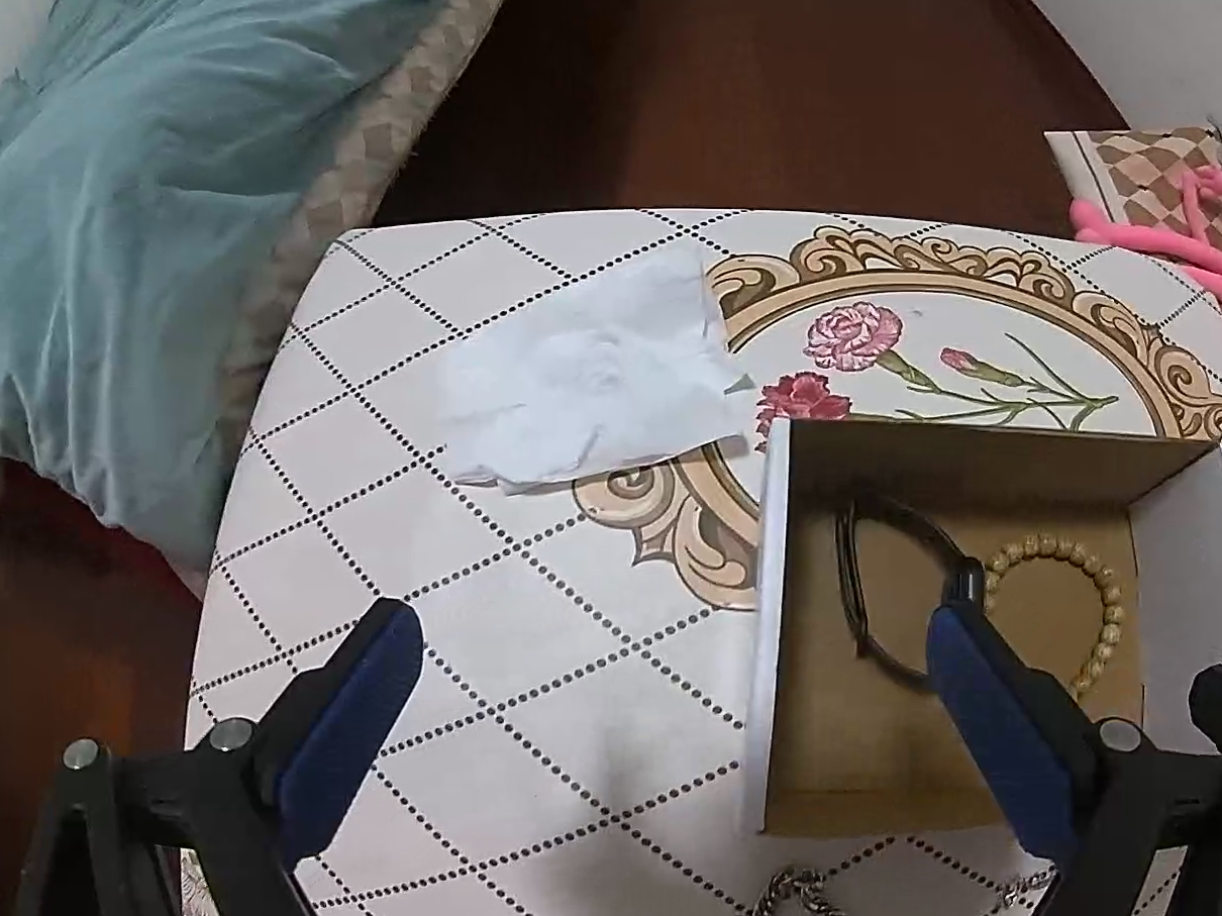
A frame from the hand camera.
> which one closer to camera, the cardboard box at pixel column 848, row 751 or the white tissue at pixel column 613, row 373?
cardboard box
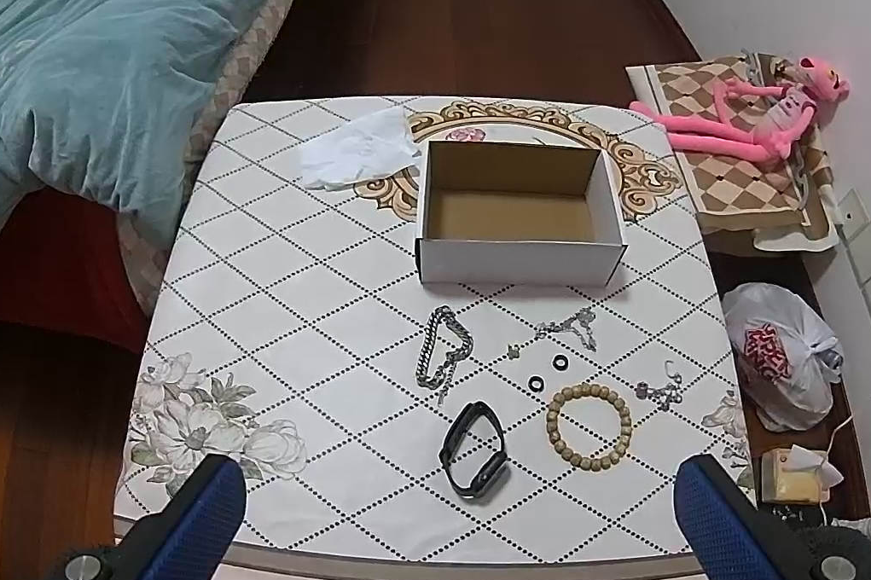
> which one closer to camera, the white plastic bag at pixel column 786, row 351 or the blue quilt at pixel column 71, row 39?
blue quilt
